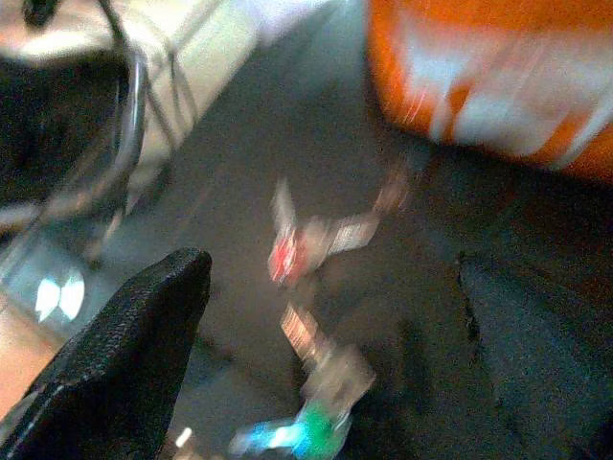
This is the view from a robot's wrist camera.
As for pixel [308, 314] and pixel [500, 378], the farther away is pixel [308, 314].
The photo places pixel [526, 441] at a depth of 70 mm.
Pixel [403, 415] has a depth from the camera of 168 mm.
